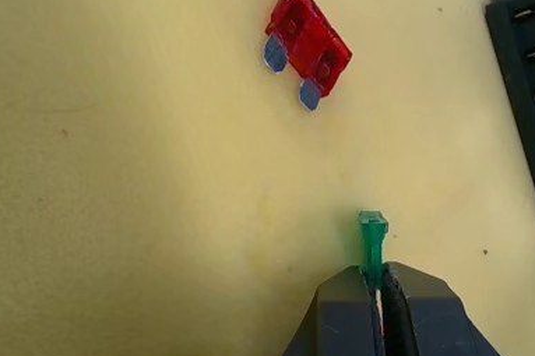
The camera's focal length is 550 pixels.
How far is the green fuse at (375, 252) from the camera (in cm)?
11.0
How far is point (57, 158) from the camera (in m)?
0.07
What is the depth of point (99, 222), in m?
0.07
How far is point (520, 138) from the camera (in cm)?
21.1
